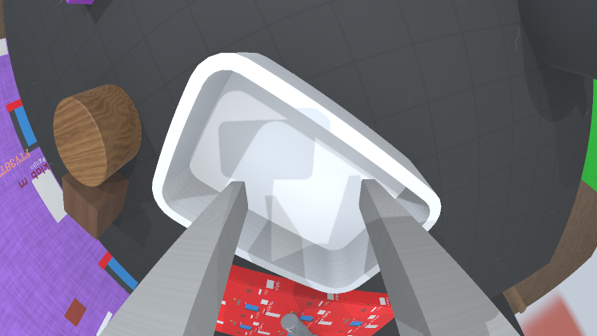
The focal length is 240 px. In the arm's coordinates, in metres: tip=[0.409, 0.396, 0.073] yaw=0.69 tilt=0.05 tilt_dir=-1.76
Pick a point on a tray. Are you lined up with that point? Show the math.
Tray: pixel (283, 170)
Going straight down, the gripper lands at: (304, 172)
Error right in the picture ~ -0.012 m
Error up in the picture ~ 0.001 m
Picture right, in the arm's axes = (cos(yaw), sin(yaw)) = (cos(0.69), sin(0.69)) = (0.771, 0.637)
Picture up, in the arm's axes = (-sin(yaw), cos(yaw)) = (-0.637, 0.771)
Move = error right * picture right + error up * picture up = -0.012 * (0.771, 0.637) + 0.001 * (-0.637, 0.771) = (-0.010, -0.007) m
New position = tip + move = (0.409, 0.396) + (-0.010, -0.007) = (0.399, 0.389) m
Distance to move = sqrt((-0.010)**2 + (-0.007)**2) = 0.012 m
Lined up (within 0.02 m)? 0.012 < 0.02, so yes
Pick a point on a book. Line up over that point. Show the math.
Book: pixel (319, 311)
Going straight down, the gripper lands at: (304, 172)
Error right in the picture ~ 0.012 m
Error up in the picture ~ -0.132 m
Picture right, in the arm's axes = (cos(yaw), sin(yaw)) = (cos(0.69), sin(0.69)) = (0.771, 0.637)
Picture up, in the arm's axes = (-sin(yaw), cos(yaw)) = (-0.637, 0.771)
Move = error right * picture right + error up * picture up = 0.012 * (0.771, 0.637) + (-0.132) * (-0.637, 0.771) = (0.093, -0.094) m
New position = tip + move = (0.409, 0.396) + (0.093, -0.094) = (0.502, 0.302) m
Distance to move = sqrt(0.093**2 + (-0.094)**2) = 0.132 m
Lined up before moving (within 0.02 m)? 0.132 >= 0.02, so no
